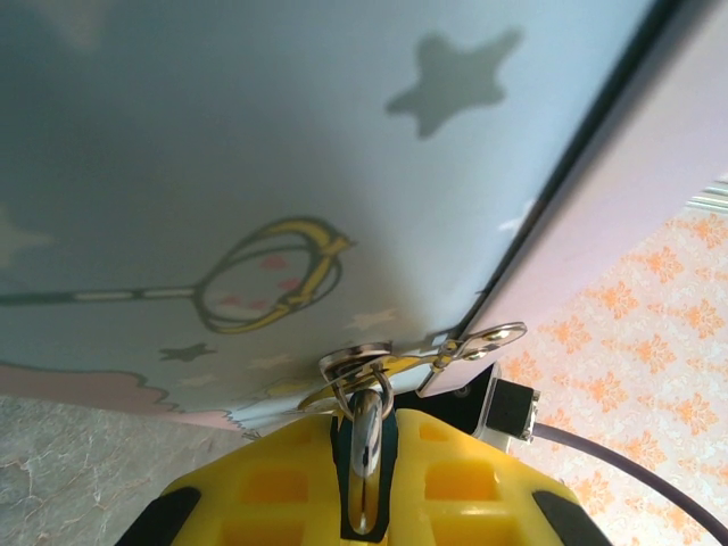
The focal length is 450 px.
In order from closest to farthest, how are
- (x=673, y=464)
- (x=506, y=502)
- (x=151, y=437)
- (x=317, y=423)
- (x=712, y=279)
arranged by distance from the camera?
(x=506, y=502) < (x=317, y=423) < (x=151, y=437) < (x=673, y=464) < (x=712, y=279)

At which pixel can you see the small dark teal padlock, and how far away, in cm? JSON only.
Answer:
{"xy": [366, 427], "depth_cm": 6.9}

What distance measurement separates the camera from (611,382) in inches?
26.05

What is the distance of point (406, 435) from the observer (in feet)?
0.265

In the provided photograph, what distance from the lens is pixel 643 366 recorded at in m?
0.664

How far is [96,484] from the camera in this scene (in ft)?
0.560

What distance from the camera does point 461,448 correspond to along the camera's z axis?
2.96 inches

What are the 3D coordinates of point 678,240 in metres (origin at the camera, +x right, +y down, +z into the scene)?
(0.508, -0.053, 0.703)

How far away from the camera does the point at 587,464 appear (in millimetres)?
637

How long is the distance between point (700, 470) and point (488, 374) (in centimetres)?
64.0

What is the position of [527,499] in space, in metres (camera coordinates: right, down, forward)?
(0.023, 0.031, 0.060)

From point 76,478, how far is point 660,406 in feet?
2.428

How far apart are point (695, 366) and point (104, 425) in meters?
0.775

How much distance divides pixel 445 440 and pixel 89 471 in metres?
0.151

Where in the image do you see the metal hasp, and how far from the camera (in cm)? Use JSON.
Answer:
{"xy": [375, 364], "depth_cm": 7.9}

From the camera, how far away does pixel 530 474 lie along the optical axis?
6.6cm

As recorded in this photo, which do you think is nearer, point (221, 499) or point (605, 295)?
point (221, 499)

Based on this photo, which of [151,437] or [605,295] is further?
[605,295]

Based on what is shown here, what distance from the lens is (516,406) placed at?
19.8 cm

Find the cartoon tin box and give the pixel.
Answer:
(286, 137)
